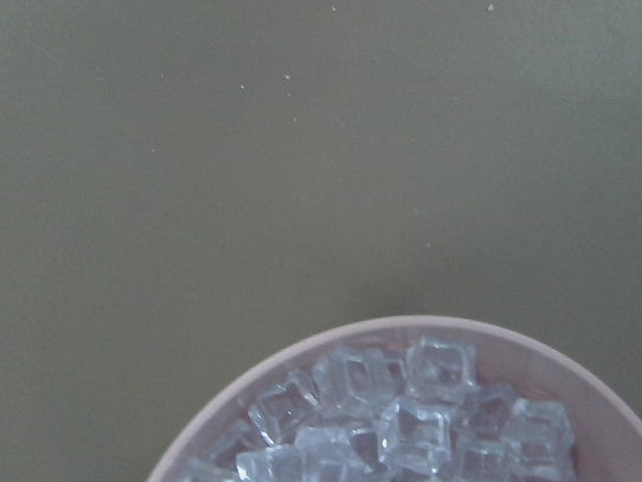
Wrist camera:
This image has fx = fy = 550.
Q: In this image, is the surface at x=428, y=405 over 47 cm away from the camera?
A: no
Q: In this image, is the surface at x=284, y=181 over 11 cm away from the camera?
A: yes
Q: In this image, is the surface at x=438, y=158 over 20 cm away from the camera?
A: yes
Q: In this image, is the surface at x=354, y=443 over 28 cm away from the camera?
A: no
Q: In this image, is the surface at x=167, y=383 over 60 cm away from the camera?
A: no
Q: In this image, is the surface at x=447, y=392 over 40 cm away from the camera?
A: no
